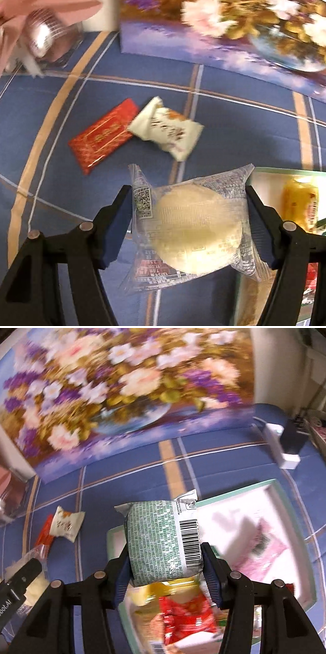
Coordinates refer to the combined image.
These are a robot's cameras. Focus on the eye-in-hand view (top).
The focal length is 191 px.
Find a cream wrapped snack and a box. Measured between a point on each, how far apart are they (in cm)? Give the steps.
Cream wrapped snack: at (166, 131), depth ~ 24.8 cm
Box: at (286, 172), depth ~ 23.0 cm
Difference across the image ~ 17.0 cm
Depth difference = 24.8 - 23.0 = 1.8 cm
Total distance = sqrt(difference across the image**2 + depth difference**2) = sqrt(17.0**2 + 1.8**2) = 17.1 cm
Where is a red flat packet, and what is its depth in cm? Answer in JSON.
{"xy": [103, 139], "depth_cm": 24.4}
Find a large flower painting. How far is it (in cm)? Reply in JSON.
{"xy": [264, 7], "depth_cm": 22.4}
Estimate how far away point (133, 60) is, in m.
0.33
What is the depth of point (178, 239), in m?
0.09
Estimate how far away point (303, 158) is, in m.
0.27
